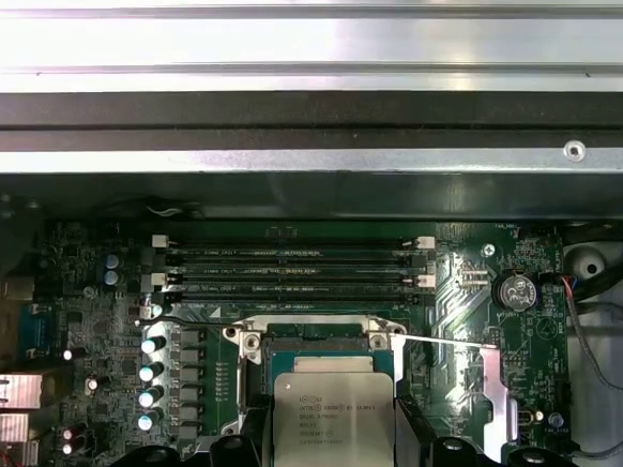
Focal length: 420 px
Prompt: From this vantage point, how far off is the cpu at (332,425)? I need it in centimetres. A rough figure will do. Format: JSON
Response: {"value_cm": 14}

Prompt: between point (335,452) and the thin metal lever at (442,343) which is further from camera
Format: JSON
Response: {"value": "thin metal lever at (442,343)"}

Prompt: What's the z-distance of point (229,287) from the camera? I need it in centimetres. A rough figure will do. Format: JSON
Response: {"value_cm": 24}

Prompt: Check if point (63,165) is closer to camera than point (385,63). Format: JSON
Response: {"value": true}

